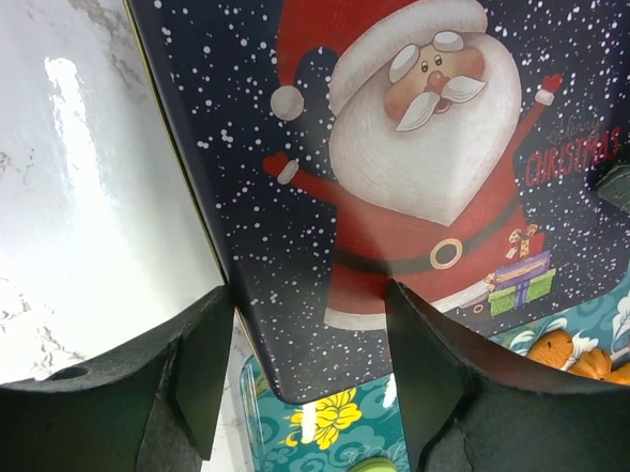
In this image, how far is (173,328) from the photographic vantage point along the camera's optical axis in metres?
0.101

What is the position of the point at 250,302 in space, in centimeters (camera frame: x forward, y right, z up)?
(13.7, -2.1, -2.2)

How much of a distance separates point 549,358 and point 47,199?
332 mm

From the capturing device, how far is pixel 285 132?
11.6 cm

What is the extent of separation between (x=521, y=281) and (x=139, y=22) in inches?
6.32

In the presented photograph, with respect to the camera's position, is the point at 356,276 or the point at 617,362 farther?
the point at 617,362

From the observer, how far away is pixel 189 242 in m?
0.189

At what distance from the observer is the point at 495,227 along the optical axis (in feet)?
0.504

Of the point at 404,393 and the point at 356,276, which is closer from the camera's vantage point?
the point at 404,393

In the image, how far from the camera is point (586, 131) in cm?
14.7

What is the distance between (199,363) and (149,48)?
7.9 centimetres

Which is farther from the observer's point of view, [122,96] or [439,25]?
[122,96]

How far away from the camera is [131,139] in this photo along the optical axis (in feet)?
0.531

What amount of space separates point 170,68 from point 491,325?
15.4cm

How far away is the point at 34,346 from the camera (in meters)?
0.186

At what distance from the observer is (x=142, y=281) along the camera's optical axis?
0.621 feet

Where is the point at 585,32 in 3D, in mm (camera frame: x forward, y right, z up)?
(130, 84, 63)

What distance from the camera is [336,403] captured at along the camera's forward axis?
0.866 ft

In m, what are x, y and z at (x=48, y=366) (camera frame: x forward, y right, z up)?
(0.193, -0.124, -0.061)

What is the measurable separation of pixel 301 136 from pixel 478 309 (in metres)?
0.105

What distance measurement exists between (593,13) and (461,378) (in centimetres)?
12.3

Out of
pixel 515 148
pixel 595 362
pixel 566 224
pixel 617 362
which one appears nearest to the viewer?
pixel 515 148

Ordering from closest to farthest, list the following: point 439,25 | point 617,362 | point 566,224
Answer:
point 439,25
point 566,224
point 617,362
